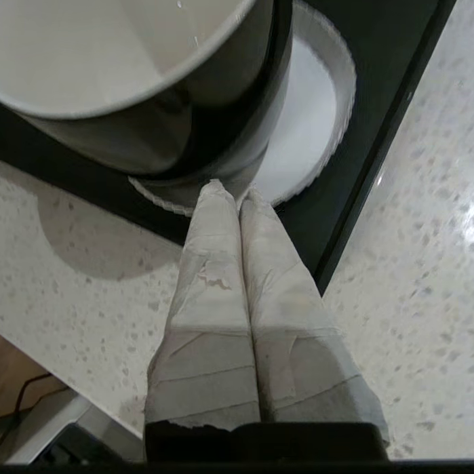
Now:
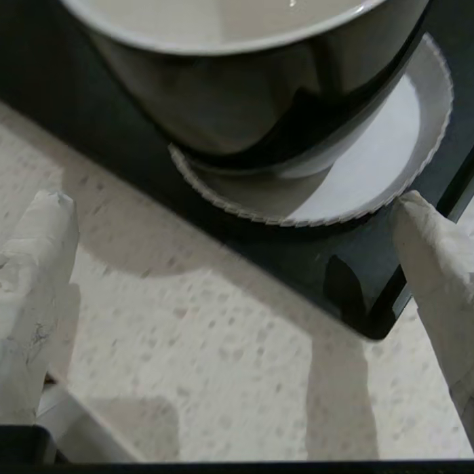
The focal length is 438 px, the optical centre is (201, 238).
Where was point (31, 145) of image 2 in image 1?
[7, 179]
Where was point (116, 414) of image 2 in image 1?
[114, 402]
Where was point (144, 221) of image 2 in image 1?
[113, 231]
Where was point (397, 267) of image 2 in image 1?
[329, 237]
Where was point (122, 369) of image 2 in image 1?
[113, 363]
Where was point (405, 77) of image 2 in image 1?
[317, 64]
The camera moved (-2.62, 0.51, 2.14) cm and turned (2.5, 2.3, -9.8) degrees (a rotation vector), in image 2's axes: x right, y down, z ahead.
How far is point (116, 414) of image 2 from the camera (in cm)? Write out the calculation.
In image 1: (114, 402)
Lens distortion: small
With the camera's turn undone = (114, 402) rotated by (-2.5, -2.3, 9.8) degrees = (65, 407)
Shift in x = 65 - 116 = -51 px
Pixels from centre = 65 - 201 = -136 px
Depth = (focal length * move right - pixels from centre * move ahead) / shift = (438 * (-2.62) - (-136) * 2.14) / (-51) = (-1147.56 - (-291.04)) / (-51) = -856.52 / (-51) = 16.8 cm
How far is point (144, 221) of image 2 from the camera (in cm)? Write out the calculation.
In image 1: (113, 231)
Lens distortion: small
With the camera's turn undone = (113, 231) rotated by (-2.5, -2.3, 9.8) degrees = (96, 234)
Shift in x = 96 - 144 = -48 px
Pixels from centre = 96 - 201 = -105 px
Depth = (focal length * move right - pixels from centre * move ahead) / shift = (438 * (-2.62) - (-105) * 2.14) / (-48) = (-1147.56 - (-224.7)) / (-48) = -922.86 / (-48) = 19.2 cm
